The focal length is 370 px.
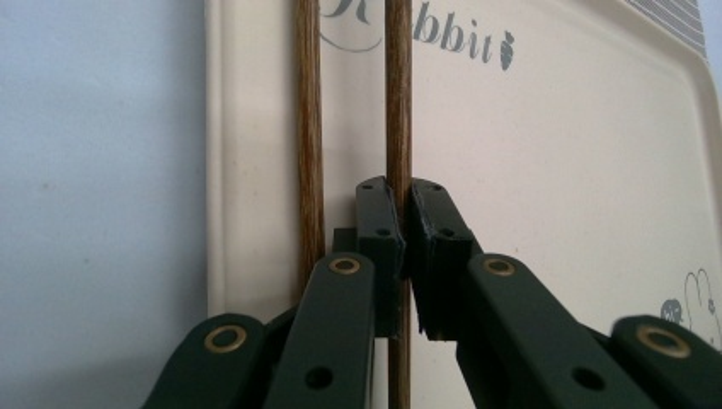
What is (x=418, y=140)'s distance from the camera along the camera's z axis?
12.4 centimetres

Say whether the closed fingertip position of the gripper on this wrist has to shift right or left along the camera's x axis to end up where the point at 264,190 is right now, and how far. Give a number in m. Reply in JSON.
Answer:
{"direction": "left", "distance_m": 0.035}

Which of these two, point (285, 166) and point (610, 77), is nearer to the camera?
point (285, 166)

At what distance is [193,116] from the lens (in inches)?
3.54

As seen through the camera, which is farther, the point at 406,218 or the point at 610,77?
the point at 610,77

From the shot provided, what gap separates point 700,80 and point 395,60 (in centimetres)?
32.6

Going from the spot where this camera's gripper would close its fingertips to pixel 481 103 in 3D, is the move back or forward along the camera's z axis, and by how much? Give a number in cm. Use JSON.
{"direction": "forward", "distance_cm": 2.9}

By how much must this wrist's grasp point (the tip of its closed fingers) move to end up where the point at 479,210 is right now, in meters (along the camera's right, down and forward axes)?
(0.033, -0.004, 0.022)

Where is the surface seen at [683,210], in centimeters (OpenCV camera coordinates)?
(22.2, 0.5, 25.0)

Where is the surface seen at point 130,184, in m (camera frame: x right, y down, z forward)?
(-0.051, -0.004, 0.081)

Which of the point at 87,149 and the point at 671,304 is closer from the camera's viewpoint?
the point at 87,149

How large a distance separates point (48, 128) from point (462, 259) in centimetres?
8.9

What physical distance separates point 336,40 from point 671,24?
0.33 m

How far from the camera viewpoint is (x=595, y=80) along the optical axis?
7.60 inches

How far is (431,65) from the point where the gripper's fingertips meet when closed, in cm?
6.1

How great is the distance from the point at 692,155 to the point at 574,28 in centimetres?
17.5

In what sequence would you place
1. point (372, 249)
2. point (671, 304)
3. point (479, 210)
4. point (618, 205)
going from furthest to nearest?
point (671, 304) → point (618, 205) → point (479, 210) → point (372, 249)

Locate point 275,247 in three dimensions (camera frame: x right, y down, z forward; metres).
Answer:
(-0.022, 0.012, 0.096)

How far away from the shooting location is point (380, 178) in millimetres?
100

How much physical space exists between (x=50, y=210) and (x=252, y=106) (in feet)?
0.16

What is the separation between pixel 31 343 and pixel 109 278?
1.6 centimetres

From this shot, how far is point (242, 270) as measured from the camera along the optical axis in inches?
3.60

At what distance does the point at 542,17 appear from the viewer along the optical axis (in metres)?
0.17

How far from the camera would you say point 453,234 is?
0.257 ft

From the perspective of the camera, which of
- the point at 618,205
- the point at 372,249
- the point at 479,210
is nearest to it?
the point at 372,249

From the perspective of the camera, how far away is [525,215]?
0.477ft

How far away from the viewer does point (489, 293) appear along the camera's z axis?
0.07 meters
